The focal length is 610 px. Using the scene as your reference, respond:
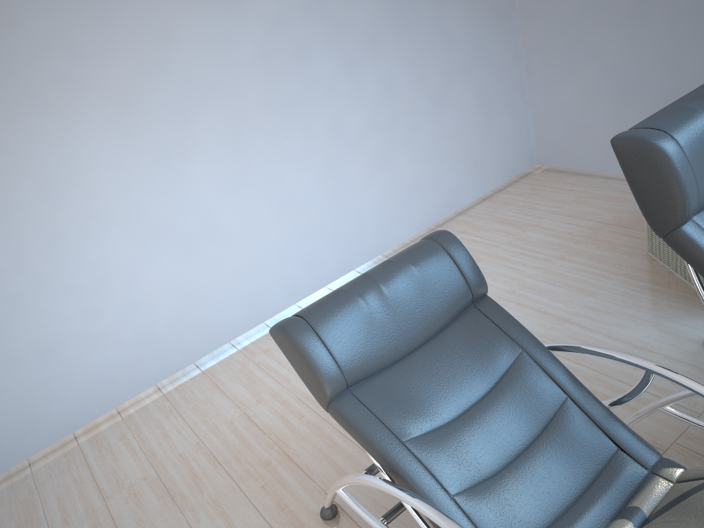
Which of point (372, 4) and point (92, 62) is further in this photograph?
point (372, 4)

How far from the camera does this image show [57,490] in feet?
9.81

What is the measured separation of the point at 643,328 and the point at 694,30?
189 cm

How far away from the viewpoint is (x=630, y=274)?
3.34 meters

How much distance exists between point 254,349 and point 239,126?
1.32 metres

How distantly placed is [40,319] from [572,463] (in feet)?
8.52

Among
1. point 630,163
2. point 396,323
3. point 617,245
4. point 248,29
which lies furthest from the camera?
point 617,245

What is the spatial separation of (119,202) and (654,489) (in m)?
2.71

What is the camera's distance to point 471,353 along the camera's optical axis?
6.63ft

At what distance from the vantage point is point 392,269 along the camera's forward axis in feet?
6.78

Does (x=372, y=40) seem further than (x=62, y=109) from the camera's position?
Yes

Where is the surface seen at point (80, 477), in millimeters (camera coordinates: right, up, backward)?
(-1352, -1062, -3032)

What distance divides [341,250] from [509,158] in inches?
65.9

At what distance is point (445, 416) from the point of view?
188 cm

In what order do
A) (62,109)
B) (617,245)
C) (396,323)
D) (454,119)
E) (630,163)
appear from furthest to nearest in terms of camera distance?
(454,119) → (617,245) → (62,109) → (396,323) → (630,163)

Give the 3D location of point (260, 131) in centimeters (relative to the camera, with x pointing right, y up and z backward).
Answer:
(-53, 77, -354)

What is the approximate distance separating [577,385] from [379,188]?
7.98 feet

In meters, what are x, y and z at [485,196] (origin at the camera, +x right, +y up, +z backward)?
(1.03, 0.52, -4.74)

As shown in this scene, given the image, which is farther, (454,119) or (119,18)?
(454,119)

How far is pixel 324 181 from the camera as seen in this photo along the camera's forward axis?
387cm

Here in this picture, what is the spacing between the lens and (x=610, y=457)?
5.99 feet

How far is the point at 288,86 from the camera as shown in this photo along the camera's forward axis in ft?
11.7

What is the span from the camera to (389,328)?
199cm
